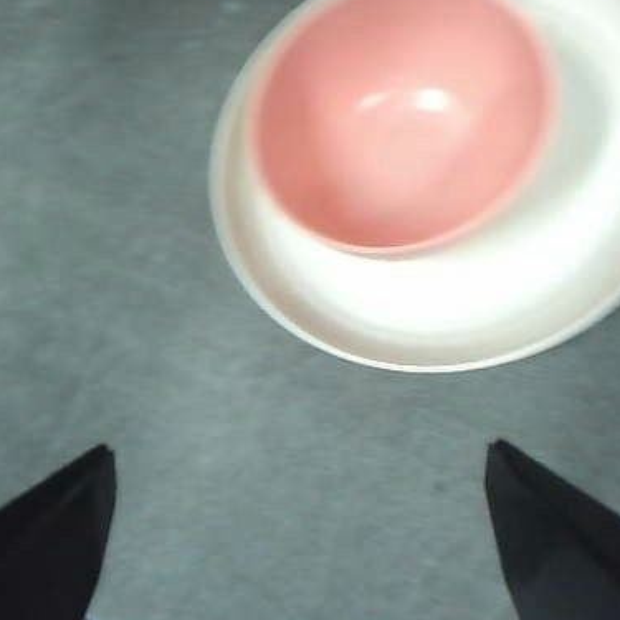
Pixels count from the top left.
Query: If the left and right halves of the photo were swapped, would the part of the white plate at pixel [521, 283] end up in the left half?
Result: yes
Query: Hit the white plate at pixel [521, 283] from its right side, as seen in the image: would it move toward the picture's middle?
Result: yes
